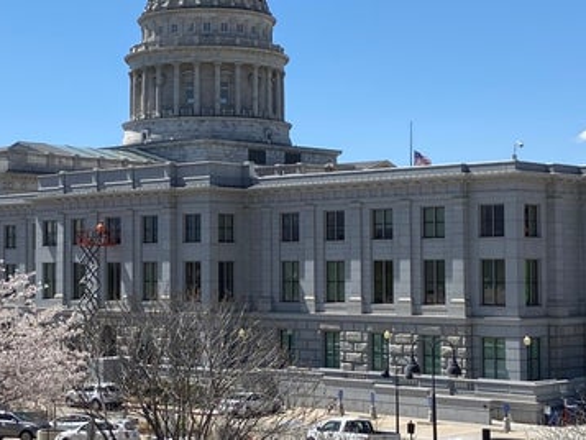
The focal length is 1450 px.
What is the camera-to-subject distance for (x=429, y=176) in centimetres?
7044

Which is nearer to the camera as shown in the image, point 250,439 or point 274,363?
point 250,439

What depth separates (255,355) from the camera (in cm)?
5266

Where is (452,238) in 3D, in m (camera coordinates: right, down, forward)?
(7.62, 0.90, 69.99)

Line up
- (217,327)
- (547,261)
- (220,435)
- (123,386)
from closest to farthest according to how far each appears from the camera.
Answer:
(220,435), (123,386), (217,327), (547,261)

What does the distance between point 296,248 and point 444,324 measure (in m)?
10.8

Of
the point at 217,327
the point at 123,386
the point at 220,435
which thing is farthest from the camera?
the point at 217,327

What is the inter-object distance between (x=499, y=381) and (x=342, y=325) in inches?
424

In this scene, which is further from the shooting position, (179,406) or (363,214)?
(363,214)

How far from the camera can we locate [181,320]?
177 ft

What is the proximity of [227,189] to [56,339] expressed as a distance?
32.7 meters

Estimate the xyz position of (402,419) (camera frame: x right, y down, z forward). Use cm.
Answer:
(507, 921, 6729)

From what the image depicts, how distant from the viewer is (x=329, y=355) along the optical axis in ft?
248

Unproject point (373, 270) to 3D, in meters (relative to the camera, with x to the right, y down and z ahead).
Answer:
(4.07, 2.54, 73.75)

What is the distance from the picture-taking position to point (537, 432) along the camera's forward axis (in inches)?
2354

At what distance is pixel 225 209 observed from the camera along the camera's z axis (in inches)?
3139

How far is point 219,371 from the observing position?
44.3 m

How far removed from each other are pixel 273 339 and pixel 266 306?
6.38 m

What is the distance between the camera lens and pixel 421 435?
6158 cm

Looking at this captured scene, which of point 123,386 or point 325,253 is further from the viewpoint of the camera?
point 325,253

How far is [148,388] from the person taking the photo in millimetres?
46197

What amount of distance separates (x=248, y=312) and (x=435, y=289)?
12447mm

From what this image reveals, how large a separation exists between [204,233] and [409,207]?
13.0 meters
